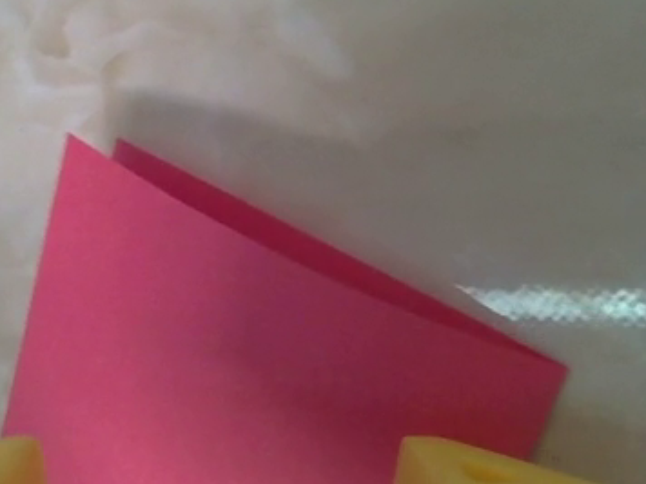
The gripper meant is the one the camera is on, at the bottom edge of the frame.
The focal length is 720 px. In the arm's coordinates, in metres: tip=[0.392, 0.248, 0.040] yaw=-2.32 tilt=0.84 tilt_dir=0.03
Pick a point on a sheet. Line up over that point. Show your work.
Sheet: pixel (254, 394)
Spot straight below the gripper: (325, 435)
Offset right in the image ≈ -0.013 m
Offset up in the image ≈ 0.005 m
Image right, in the arm's axes = (cos(yaw), sin(yaw)) = (cos(-2.32), sin(-2.32)) = (-0.681, -0.732)
Image up, in the arm's axes = (-sin(yaw), cos(yaw)) = (0.732, -0.681)
Move = offset right · image right + offset up · image up = -0.013 · (-0.681, -0.732) + 0.005 · (0.732, -0.681) = (0.013, 0.006) m
New position = tip + move = (0.392, 0.248) + (0.013, 0.006) = (0.405, 0.254) m
Distance to move = √(0.013² + 0.006²) = 0.014 m
Lined up already (within 0.02 m)? 0.014 < 0.02, so yes
